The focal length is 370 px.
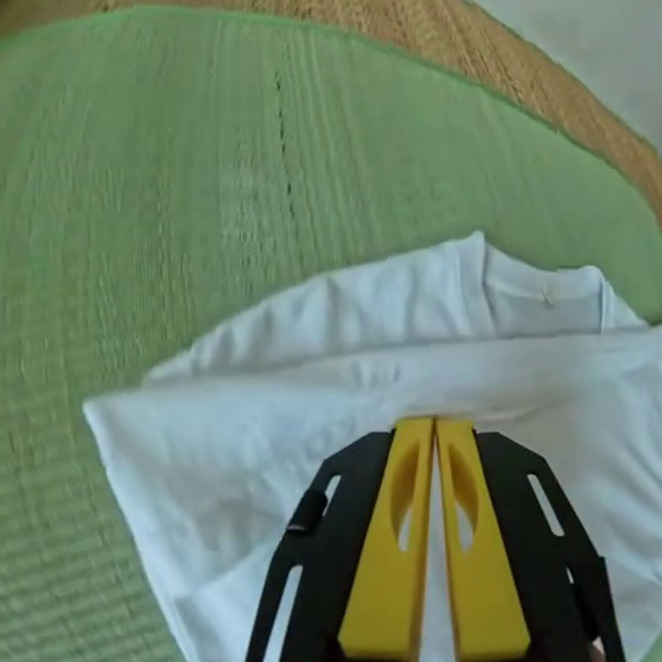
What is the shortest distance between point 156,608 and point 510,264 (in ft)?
1.067

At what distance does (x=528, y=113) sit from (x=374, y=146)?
0.311 meters

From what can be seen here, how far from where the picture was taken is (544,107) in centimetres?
46.1

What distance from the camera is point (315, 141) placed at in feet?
0.818

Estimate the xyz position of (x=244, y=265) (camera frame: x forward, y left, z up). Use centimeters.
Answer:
(20.2, 4.6, 3.5)

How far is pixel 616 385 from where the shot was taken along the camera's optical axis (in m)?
0.293

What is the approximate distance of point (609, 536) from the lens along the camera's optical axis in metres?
0.225

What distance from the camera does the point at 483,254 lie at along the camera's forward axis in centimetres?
27.0

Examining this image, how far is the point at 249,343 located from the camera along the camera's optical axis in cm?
18.7

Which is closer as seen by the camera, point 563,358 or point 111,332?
point 111,332

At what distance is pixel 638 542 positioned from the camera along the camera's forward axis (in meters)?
0.235

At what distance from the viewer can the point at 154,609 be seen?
0.133 m

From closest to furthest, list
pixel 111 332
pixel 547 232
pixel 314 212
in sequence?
1. pixel 111 332
2. pixel 314 212
3. pixel 547 232

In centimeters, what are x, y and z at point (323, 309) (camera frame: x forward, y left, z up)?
(20.7, 0.4, 1.2)

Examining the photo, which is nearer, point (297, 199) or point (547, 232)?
point (297, 199)

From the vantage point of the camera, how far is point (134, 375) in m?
0.166

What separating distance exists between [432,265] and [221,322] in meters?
0.139

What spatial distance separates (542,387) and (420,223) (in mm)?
151

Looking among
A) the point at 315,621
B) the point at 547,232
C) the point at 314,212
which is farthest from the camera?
the point at 547,232

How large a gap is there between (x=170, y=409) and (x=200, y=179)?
12.8 centimetres

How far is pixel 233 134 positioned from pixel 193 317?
123 millimetres

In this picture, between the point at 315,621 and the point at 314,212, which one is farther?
the point at 314,212

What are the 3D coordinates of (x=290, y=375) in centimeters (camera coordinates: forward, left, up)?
(18.8, 2.0, -2.1)
